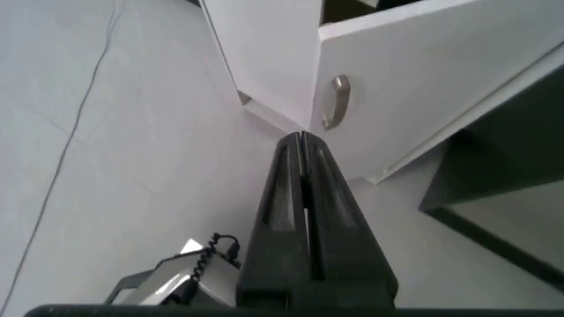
Seen from the camera, point (122, 139) lies at a depth of 1189 mm.
When point (36, 20) and point (164, 238) are compared by camera distance, the farther is point (36, 20).
Looking through the camera, point (39, 226) is about 1152 mm away.
Depth-wise, of point (145, 30) and point (70, 272), the nearer is point (70, 272).
A string stretched from point (157, 159) to point (145, 30) would measure 625 mm.
Measured point to point, point (39, 226) and point (70, 272) are 243 mm apart.
Seen from the camera, point (157, 159) lies at a depth of 1142 mm.
